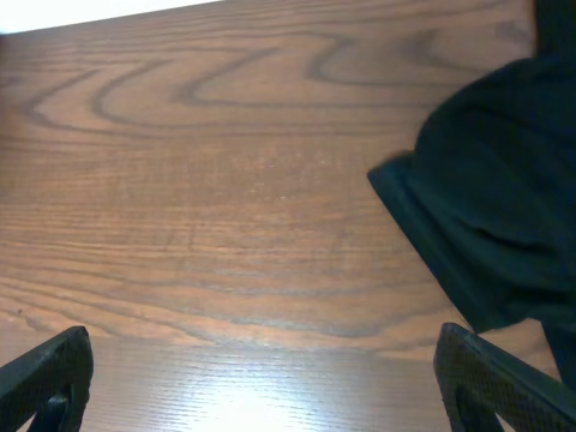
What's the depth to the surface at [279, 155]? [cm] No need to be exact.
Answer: 37
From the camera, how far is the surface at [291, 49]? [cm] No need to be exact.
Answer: 39
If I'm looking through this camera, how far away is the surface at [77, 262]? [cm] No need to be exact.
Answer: 39
